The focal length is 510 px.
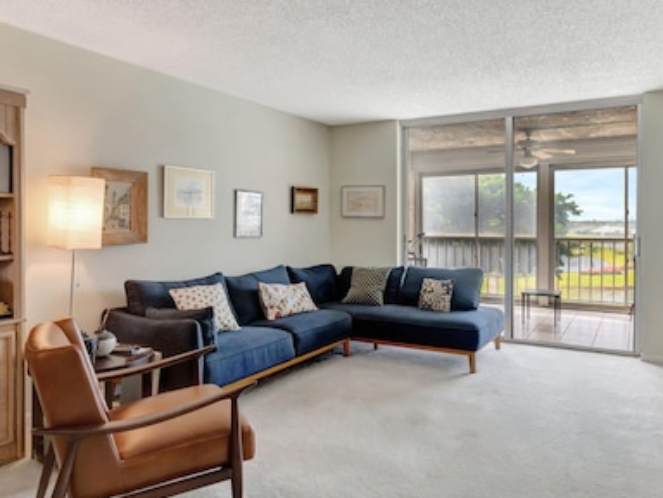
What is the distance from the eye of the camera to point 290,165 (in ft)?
18.1

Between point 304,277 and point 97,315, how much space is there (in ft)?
6.56

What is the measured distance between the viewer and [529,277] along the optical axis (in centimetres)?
663

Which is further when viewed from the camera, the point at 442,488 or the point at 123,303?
the point at 123,303

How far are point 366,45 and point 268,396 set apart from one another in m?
2.53

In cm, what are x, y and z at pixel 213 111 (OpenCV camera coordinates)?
(-102, -121, 457)

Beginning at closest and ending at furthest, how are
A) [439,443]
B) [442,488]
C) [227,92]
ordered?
[442,488], [439,443], [227,92]

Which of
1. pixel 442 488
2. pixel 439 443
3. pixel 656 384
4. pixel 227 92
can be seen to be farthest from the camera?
pixel 227 92

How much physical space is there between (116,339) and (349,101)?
2.91 m

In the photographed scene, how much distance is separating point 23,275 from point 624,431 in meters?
3.52

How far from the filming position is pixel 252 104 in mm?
4988

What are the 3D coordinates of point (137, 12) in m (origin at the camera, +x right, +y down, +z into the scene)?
(-1.06, -1.31, 2.90)

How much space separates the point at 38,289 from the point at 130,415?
149 cm

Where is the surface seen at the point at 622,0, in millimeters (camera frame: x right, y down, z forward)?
(1523, -1298, 2497)

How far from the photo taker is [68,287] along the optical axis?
140 inches

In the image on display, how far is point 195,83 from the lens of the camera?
4.38 meters

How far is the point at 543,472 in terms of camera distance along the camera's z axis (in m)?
2.54

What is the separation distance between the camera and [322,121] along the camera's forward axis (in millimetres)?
5878

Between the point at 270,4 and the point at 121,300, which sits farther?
the point at 121,300

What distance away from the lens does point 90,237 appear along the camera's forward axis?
323 cm

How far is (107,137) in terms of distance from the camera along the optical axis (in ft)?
12.3

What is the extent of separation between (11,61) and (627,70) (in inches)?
164

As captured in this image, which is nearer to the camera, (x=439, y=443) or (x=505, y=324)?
(x=439, y=443)
